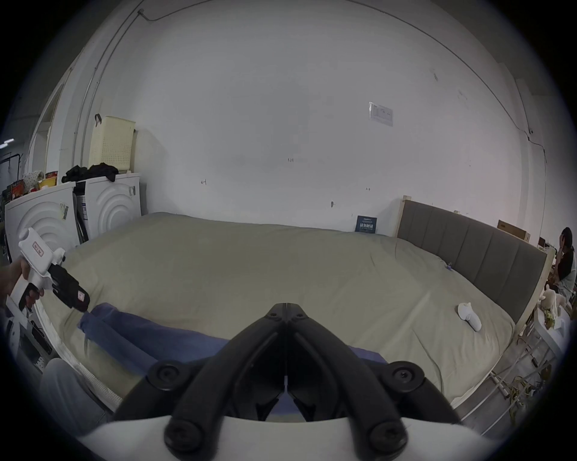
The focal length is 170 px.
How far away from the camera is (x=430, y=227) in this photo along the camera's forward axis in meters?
0.83

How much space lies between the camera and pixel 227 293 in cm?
43.3

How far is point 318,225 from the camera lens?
126.2 centimetres

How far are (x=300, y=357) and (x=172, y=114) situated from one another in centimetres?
169.6

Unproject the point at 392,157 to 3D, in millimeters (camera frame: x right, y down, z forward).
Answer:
(814, -578, 1111)

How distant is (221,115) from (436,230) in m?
1.64

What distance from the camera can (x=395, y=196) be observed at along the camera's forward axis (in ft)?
3.93

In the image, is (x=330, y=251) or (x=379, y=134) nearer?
(x=330, y=251)

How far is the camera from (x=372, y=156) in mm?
1114

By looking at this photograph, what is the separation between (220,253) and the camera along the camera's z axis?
66.0 centimetres

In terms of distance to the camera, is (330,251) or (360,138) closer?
(330,251)

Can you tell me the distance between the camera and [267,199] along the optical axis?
1206 mm

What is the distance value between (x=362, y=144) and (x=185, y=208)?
1465 mm

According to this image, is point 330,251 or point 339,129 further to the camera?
point 339,129

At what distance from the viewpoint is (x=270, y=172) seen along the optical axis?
1.15 meters

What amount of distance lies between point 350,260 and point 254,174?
86.3cm

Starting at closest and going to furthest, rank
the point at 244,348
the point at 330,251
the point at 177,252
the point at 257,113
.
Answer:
the point at 244,348, the point at 177,252, the point at 330,251, the point at 257,113

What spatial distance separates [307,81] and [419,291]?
1.46 metres

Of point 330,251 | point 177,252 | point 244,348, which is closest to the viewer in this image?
point 244,348

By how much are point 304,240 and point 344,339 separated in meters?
0.62

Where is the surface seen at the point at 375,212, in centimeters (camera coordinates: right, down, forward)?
(68.8, -14.5, 123.7)

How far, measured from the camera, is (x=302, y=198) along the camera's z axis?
1207 millimetres

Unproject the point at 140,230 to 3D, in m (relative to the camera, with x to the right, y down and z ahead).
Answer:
(-0.848, 0.000, 0.741)
